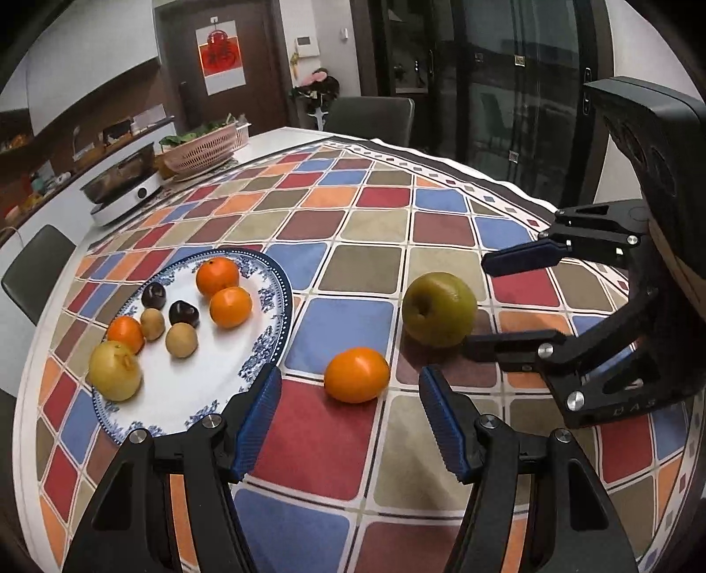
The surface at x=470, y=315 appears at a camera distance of 15.1 centimetres.
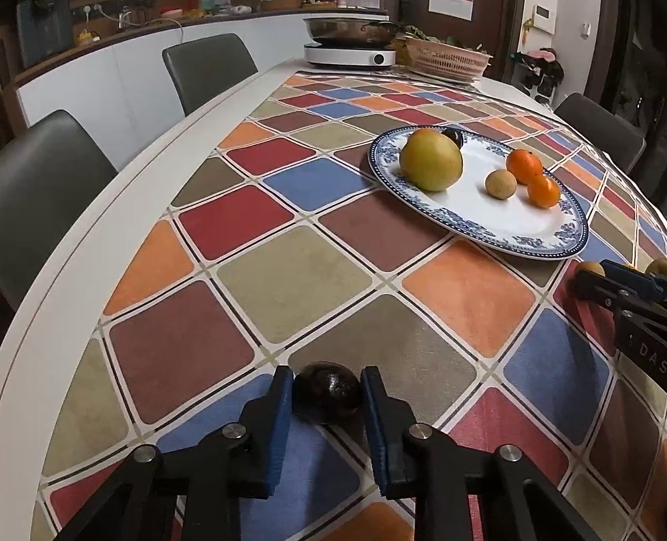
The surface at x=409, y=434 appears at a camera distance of 7.5 centimetres.
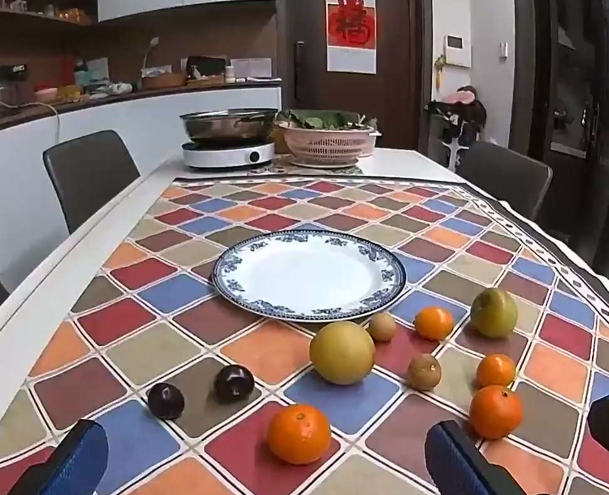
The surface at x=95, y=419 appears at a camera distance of 23.7 centimetres.
